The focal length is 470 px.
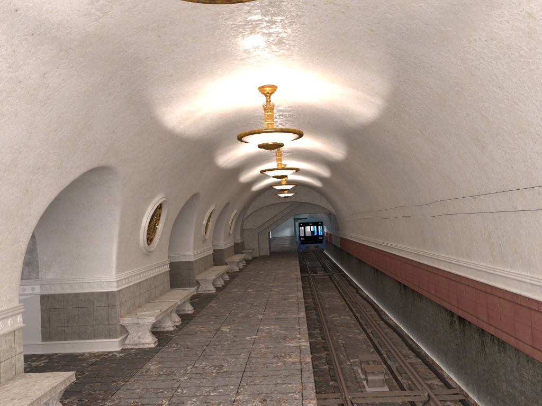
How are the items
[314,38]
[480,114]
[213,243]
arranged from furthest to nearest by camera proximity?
[213,243] → [314,38] → [480,114]

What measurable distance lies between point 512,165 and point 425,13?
1963 mm

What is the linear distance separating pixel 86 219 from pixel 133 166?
1.31 meters

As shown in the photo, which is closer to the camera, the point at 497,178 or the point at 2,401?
the point at 2,401

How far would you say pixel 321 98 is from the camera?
7520mm

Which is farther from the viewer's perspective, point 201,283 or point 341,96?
point 201,283

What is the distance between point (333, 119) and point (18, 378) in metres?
6.35

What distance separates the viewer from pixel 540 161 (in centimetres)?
436

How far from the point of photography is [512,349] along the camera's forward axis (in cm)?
598

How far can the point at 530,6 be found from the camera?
3113 mm

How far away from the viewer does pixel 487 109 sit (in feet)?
15.2

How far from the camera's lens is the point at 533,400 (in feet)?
18.1

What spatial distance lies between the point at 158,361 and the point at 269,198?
19610 mm

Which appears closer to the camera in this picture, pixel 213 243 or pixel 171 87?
pixel 171 87

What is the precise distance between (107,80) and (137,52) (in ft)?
1.44

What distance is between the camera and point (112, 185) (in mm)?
7149

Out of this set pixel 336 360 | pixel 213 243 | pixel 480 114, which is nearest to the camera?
pixel 480 114

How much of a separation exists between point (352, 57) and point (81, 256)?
539cm

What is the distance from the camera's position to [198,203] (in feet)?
43.3

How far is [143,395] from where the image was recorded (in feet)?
18.3

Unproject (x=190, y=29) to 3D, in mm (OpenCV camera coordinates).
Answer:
(-800, -1724, 4654)

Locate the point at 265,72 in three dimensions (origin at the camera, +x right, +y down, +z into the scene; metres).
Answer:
(-0.07, -1.78, 6.38)

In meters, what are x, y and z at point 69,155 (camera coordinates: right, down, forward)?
(-2.27, -0.53, 5.28)
